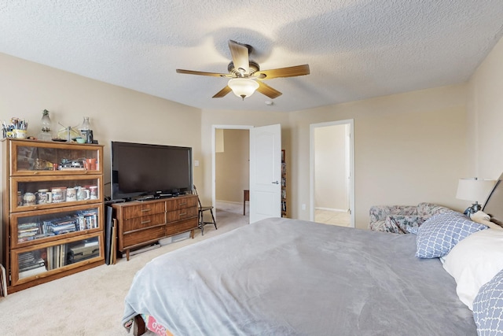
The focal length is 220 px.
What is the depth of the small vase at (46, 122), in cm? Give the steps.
Edge pixels: (45, 109), (45, 140)
True size ~ 36.1 cm
Size in pixels = 140 - 109 = 31 px
Depth = focal length * true size / size in pixels = 220 * 36.1 / 31 = 256.2 cm
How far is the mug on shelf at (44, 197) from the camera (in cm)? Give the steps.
Edge pixels: (36, 196), (52, 196)
True size ~ 17.3 cm
Size in pixels = 52 - 36 = 16 px
Depth = focal length * true size / size in pixels = 220 * 17.3 / 16 = 237.9 cm
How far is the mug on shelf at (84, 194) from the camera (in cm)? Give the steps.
Edge pixels: (76, 193), (90, 193)
True size ~ 16.5 cm
Size in pixels = 90 - 76 = 14 px
Depth = focal length * true size / size in pixels = 220 * 16.5 / 14 = 259.3 cm
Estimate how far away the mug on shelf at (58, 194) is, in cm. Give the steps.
Edge pixels: (58, 187), (58, 202)
True size ~ 17.3 cm
Size in pixels = 202 - 187 = 15 px
Depth = focal length * true size / size in pixels = 220 * 17.3 / 15 = 253.7 cm
